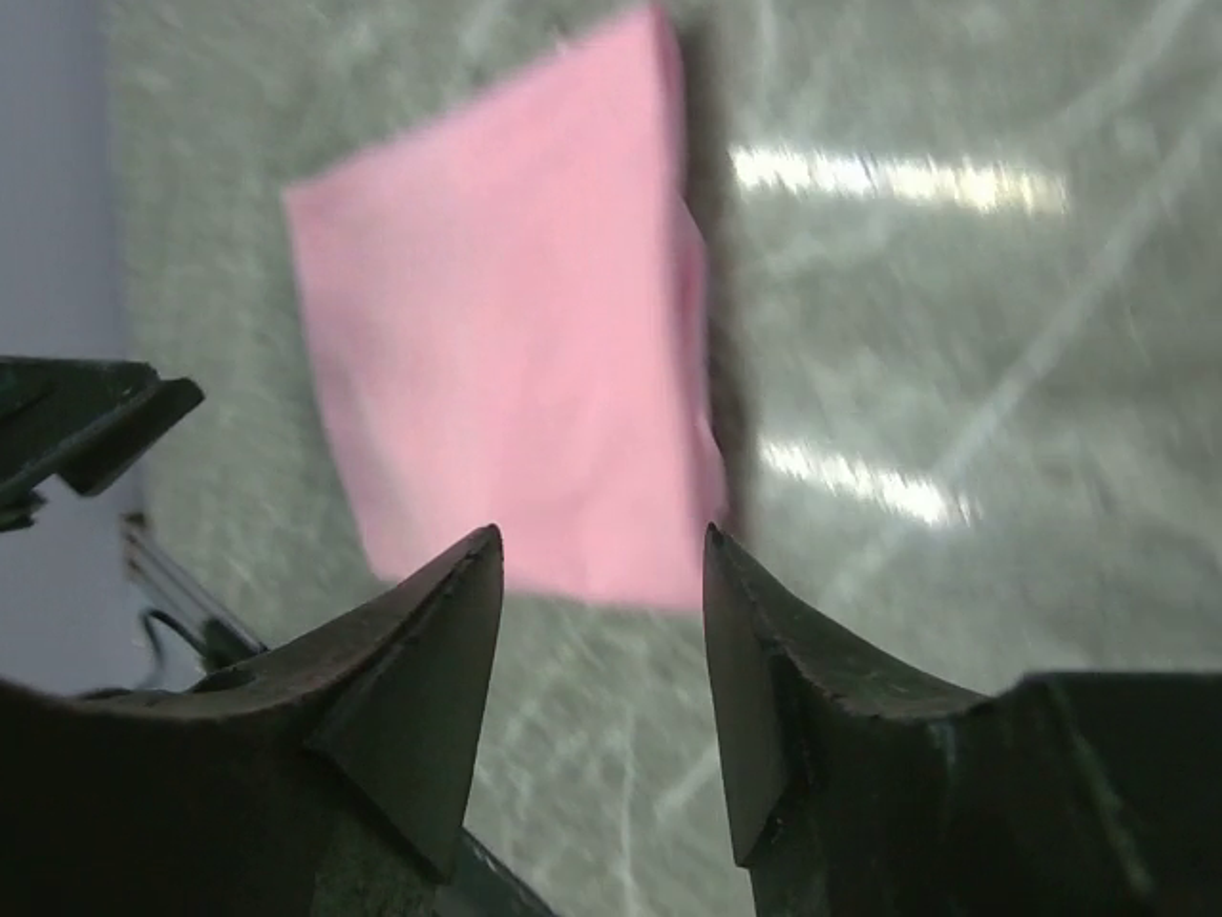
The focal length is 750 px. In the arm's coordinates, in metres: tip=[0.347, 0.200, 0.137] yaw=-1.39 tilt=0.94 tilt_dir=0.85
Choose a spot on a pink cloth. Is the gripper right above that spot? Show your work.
Pink cloth: at (503, 258)
Where the gripper would land: (864, 456)
Offset right in the image ≈ -0.153 m
Offset up in the image ≈ 0.068 m
Image right, in the arm's axes = (cos(yaw), sin(yaw)) = (cos(-1.39), sin(-1.39)) = (0.180, -0.984)
Image up, in the arm's axes = (-sin(yaw), cos(yaw)) = (0.984, 0.180)
Move = offset right × image right + offset up × image up = -0.153 × (0.180, -0.984) + 0.068 × (0.984, 0.180) = (0.039, 0.163) m
Goal = tip + move = (0.347, 0.200) + (0.039, 0.163) = (0.386, 0.363) m
Length of the move = √(0.039² + 0.163²) = 0.168 m
Lined up (within 0.02 m)? 0.168 ≥ 0.02, so no
